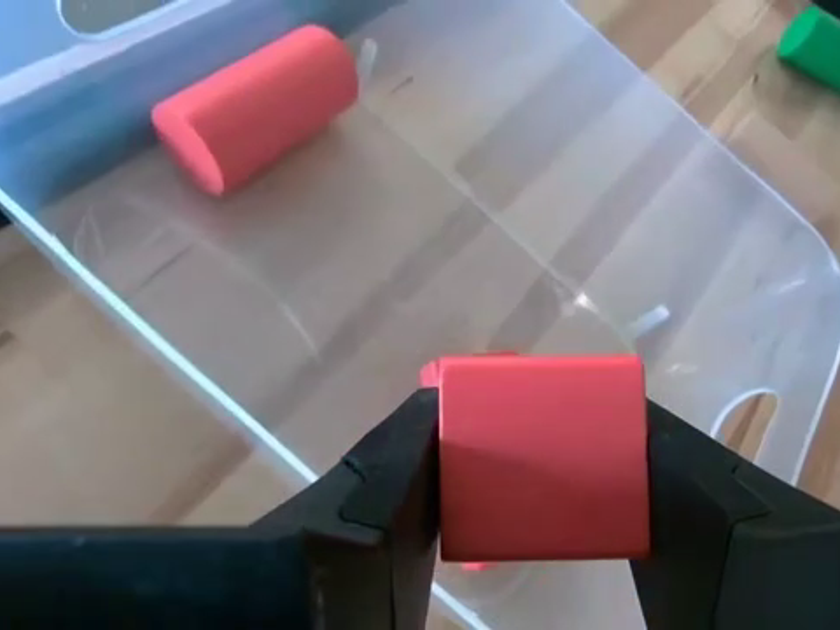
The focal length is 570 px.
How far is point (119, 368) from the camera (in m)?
0.159
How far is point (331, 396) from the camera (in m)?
0.176
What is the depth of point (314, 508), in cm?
6.2
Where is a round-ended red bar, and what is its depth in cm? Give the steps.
Location: (256, 105)
Edge pixels: (175, 157), (354, 60)
Apparent size = √((354 - 175)² + (157 - 60)²) = 204 px
Real size ≈ 6.6 cm
Distance from the camera = focal length · real size / apparent size = 570 · 6.6 / 204 = 18.4 cm
